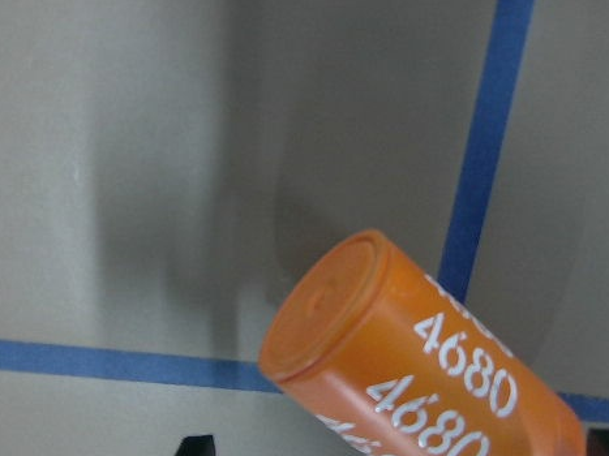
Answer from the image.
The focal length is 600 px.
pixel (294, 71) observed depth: 16.0 cm
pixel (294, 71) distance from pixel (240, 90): 1.5 cm
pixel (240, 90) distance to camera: 16.0 cm
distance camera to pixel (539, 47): 16.0 cm
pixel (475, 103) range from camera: 16.4 cm
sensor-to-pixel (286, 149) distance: 16.7 cm
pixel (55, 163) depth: 16.6 cm
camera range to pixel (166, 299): 17.9 cm
